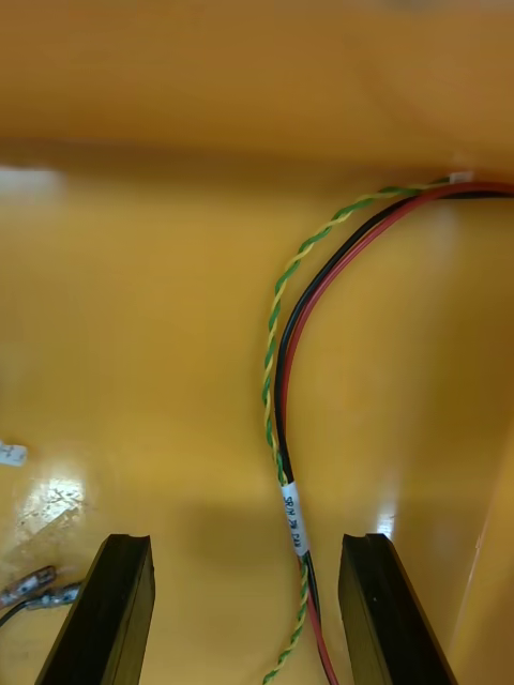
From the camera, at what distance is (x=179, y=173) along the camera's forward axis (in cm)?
9.5

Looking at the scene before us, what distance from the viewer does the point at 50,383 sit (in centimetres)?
10.9

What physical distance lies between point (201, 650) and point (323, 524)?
0.200 ft

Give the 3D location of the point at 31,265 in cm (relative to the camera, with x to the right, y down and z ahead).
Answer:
(-5.2, -1.8, 10.1)

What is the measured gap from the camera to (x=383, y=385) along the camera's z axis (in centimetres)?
11.0

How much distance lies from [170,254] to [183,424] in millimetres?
44

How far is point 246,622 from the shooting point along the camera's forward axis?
13.2 centimetres

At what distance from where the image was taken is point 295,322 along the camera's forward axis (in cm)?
10.4

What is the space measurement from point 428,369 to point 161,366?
6.9 cm

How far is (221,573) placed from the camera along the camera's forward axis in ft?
0.414

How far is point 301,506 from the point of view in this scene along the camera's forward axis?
120 mm

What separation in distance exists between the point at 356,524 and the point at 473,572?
4.1cm

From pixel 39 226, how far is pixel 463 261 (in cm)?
10.1

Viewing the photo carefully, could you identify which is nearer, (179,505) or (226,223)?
(226,223)

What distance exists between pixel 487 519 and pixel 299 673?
0.080 metres

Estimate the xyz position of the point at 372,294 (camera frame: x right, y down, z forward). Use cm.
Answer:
(3.0, -1.2, 10.3)

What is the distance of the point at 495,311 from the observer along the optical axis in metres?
0.104

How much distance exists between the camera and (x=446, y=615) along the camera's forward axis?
131mm

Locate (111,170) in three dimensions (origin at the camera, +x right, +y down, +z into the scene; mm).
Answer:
(-31, -39, 95)

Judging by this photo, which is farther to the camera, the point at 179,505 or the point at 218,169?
the point at 179,505
